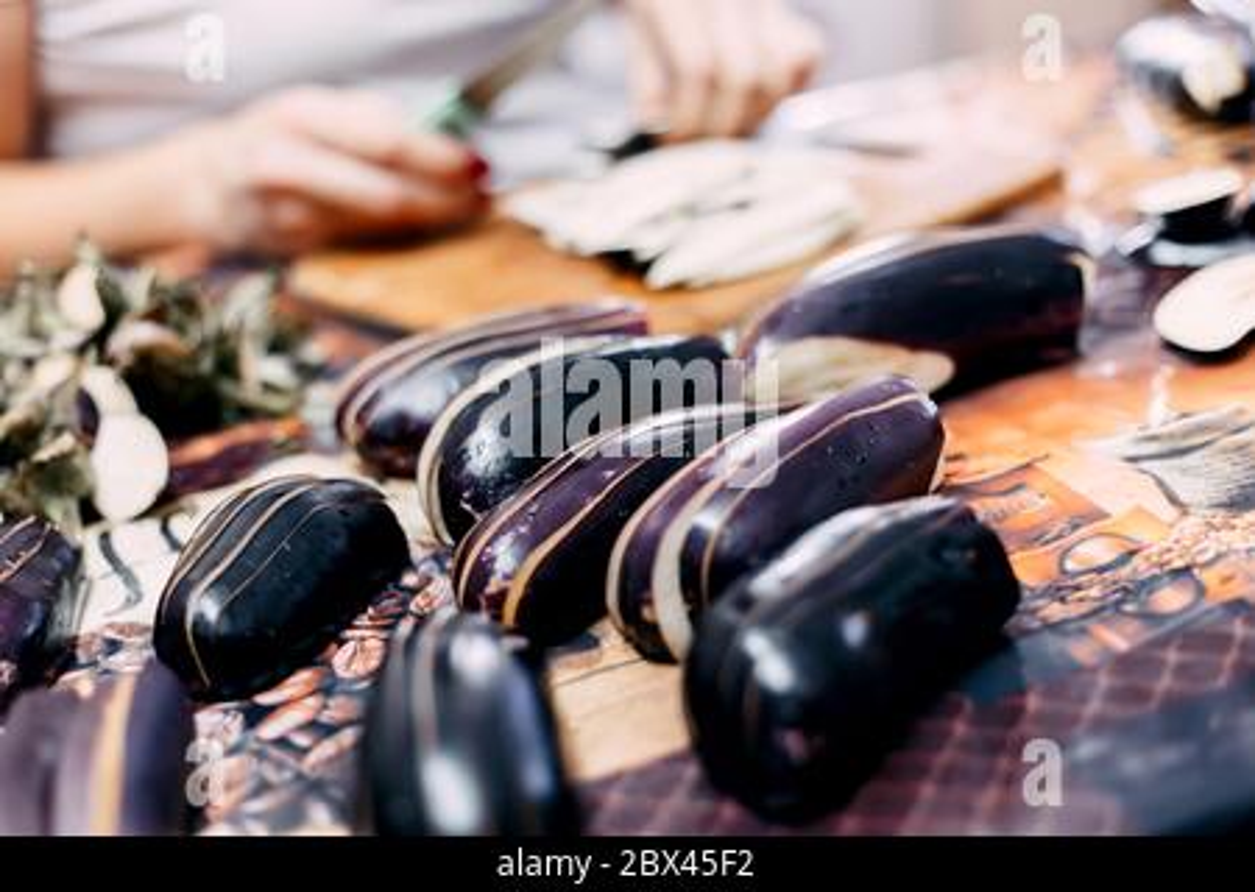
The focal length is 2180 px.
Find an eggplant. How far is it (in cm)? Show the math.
Location: (924, 313)
Edge pixels: (740, 349), (1086, 280)
Size in the image = sqrt((1086 - 740)**2 + (349 - 280)**2) = 353 px
Physical size ~ 12.6 cm
Distance = focal length * physical size / size in the image = 2180 * 12.6 / 353 = 77.8 cm
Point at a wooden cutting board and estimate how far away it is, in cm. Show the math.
Location: (899, 196)
Edge pixels: (297, 291), (1089, 107)
Size in the image = sqrt((1089 - 297)**2 + (291 - 107)**2) = 813 px
Physical size ~ 36.3 cm
Distance = focal length * physical size / size in the image = 2180 * 36.3 / 813 = 97.3 cm
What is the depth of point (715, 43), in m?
1.071
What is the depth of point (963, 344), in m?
0.782
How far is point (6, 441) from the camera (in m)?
0.791
